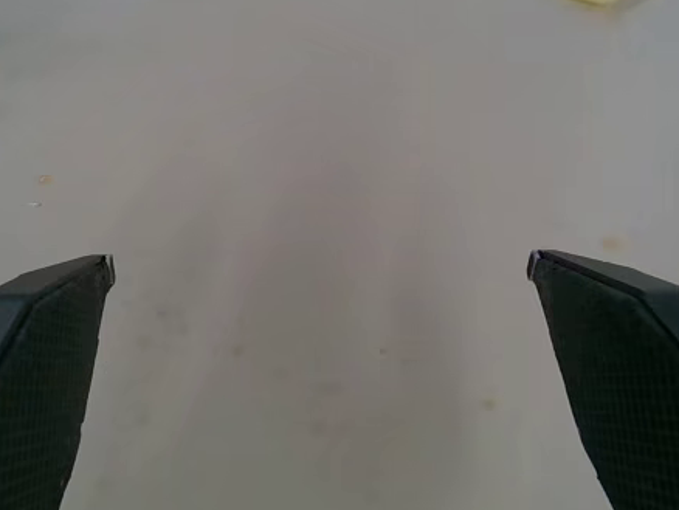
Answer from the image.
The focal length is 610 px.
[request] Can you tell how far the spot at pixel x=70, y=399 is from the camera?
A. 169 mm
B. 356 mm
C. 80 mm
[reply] C. 80 mm
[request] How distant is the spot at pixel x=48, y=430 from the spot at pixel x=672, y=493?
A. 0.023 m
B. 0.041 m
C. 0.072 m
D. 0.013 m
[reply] C. 0.072 m
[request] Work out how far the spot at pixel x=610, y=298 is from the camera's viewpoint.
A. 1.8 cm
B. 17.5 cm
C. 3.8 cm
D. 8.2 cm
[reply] D. 8.2 cm
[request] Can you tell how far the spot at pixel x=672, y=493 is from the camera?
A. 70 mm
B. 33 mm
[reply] A. 70 mm
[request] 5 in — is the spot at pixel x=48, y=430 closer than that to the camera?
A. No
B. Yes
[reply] B. Yes
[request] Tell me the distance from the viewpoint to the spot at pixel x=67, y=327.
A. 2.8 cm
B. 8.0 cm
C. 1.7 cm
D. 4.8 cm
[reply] B. 8.0 cm
